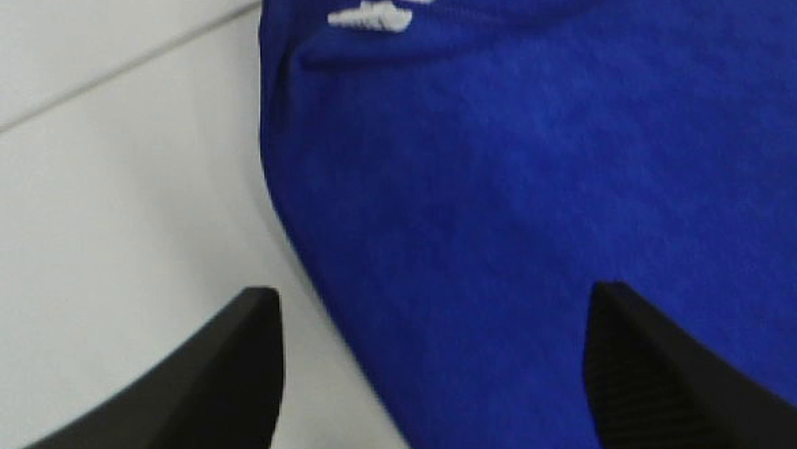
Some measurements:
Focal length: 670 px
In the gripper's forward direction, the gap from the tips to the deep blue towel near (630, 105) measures 20.0 cm.
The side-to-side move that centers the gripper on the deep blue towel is 9.7 cm to the right.
